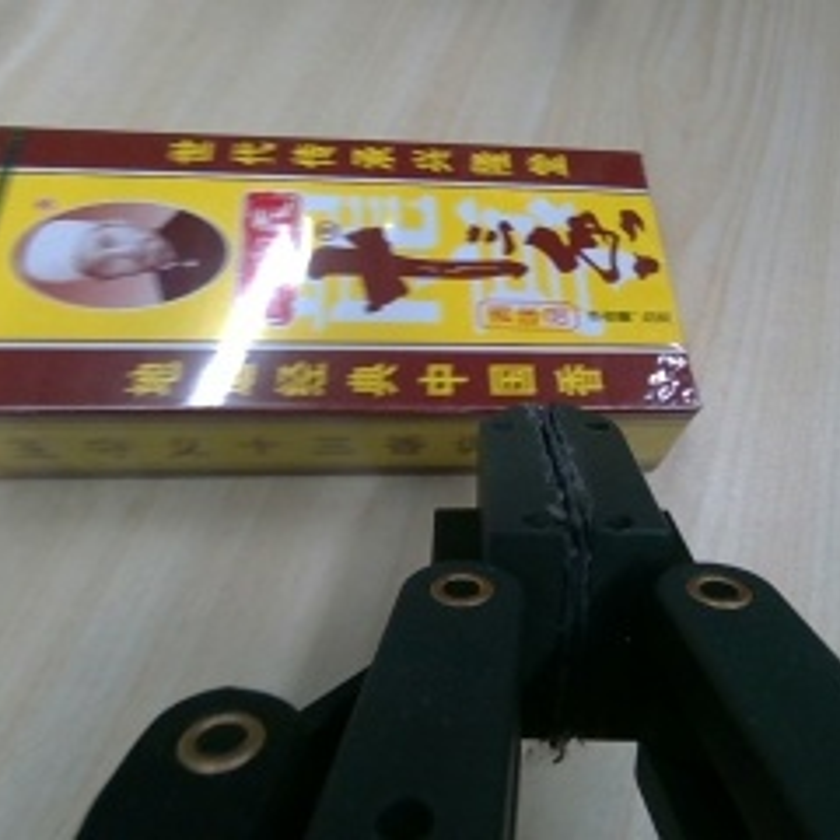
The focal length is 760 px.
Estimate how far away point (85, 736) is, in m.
0.11
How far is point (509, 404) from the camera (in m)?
0.12
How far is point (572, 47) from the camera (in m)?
0.20
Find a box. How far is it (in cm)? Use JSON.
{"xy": [236, 306], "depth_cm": 12.1}
